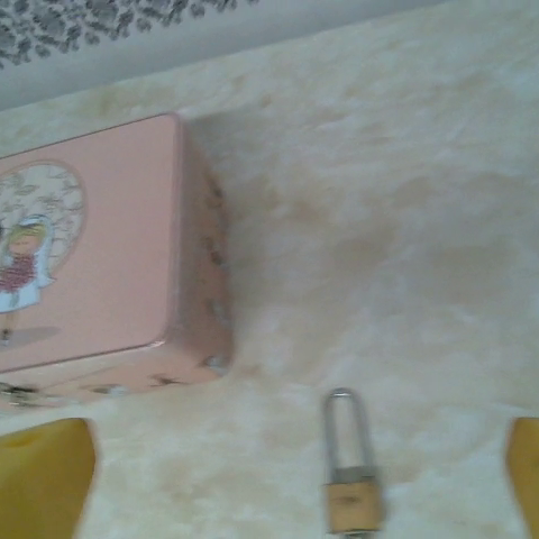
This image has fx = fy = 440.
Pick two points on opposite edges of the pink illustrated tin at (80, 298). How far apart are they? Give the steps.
True span ≈ 18.9 cm
Edge pixels: (56, 143), (97, 399)
Span in pixels = sqrt((97 - 56)^2 + (399 - 143)^2) = 259 px
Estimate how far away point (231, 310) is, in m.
0.33
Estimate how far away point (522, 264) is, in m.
0.30
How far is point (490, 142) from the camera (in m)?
0.35
